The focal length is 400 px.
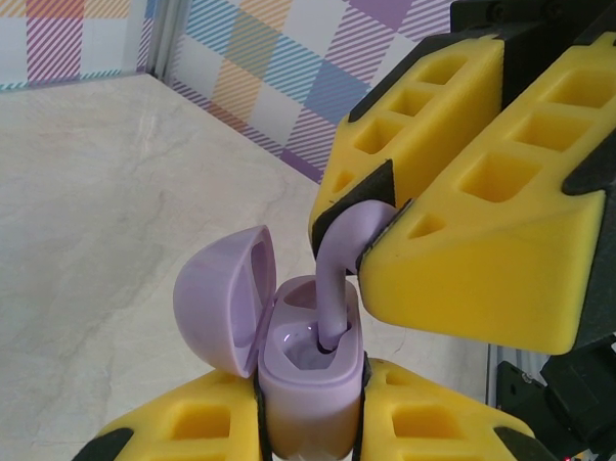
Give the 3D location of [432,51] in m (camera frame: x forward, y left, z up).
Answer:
(0.103, -0.032, 0.046)

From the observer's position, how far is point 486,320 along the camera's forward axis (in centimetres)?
7.1

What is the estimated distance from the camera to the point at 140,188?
1.598ft

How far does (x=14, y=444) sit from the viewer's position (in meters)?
0.25

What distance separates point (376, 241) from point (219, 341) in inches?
1.27

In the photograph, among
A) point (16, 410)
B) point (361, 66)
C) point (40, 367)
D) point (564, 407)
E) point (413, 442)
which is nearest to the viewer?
point (413, 442)

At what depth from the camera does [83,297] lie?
349 mm

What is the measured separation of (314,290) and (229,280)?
0.03 meters

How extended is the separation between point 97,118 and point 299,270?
1.165 ft

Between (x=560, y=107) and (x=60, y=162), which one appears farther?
(x=60, y=162)

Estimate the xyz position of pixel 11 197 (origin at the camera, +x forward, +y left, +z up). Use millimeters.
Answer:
(396, 294, 33)

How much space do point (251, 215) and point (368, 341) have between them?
0.733 ft

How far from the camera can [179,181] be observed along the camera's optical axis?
529 mm

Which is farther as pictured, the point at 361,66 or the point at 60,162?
the point at 361,66

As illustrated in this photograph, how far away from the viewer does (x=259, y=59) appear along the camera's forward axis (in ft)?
2.34

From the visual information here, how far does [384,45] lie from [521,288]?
2.096 feet

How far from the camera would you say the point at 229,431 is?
0.06m

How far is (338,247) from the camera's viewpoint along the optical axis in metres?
0.08

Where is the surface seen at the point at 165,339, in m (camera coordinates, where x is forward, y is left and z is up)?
(0.351, 0.125, -0.096)

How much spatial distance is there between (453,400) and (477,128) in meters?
0.06

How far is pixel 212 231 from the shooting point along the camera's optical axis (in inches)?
19.01

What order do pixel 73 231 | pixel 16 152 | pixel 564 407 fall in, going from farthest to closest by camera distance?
pixel 16 152 > pixel 73 231 > pixel 564 407

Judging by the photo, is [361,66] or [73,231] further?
[361,66]
